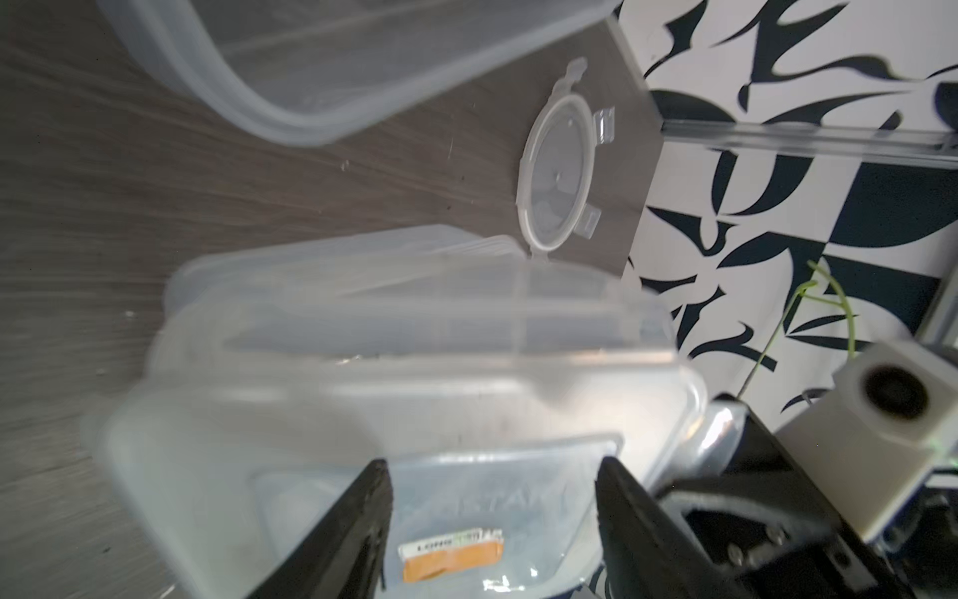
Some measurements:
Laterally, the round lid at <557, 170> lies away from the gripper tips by 78 mm to the right.
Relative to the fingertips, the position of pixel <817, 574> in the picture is lower.
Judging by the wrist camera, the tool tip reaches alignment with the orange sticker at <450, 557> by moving down.
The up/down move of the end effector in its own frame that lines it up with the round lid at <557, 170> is 31 mm up.
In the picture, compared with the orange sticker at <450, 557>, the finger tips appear higher.
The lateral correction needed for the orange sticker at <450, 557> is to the left.
